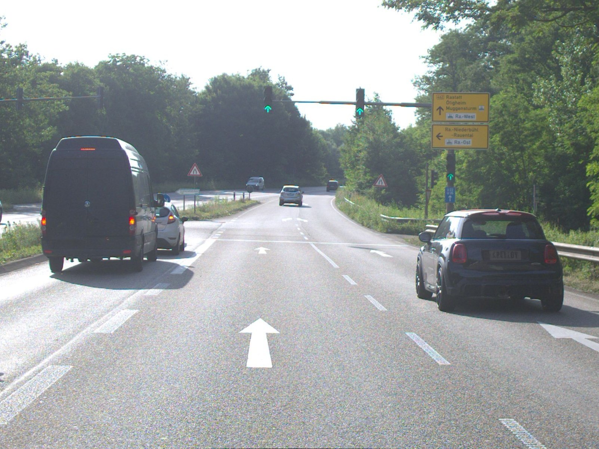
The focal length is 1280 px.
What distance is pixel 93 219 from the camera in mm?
26001

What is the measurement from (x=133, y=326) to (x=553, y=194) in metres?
58.3

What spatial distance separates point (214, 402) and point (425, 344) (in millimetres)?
4745

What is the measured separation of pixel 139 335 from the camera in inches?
569

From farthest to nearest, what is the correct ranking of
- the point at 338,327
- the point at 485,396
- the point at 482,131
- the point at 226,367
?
the point at 482,131
the point at 338,327
the point at 226,367
the point at 485,396

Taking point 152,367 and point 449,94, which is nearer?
point 152,367

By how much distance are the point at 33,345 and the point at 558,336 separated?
604 centimetres

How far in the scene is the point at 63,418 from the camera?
9.26 meters

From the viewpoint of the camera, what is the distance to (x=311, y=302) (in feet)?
64.0

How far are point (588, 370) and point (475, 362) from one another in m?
1.14

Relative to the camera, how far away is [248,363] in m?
12.3

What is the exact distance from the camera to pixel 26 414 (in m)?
9.18

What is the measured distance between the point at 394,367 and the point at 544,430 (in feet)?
11.5

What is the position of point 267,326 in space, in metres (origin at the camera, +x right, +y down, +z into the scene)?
(-0.40, 1.24, 15.69)

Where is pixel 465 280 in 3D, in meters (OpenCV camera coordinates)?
(2.18, 0.73, 16.83)

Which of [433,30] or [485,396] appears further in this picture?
[433,30]

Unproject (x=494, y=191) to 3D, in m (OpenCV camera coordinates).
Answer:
(11.77, -2.02, 77.60)

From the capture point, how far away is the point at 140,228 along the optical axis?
2606cm

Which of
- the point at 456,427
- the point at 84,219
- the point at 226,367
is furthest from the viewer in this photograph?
the point at 84,219

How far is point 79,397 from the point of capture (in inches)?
390

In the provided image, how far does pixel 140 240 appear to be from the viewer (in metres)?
26.1

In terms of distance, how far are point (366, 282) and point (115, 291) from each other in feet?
17.7

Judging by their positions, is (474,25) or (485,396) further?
(474,25)
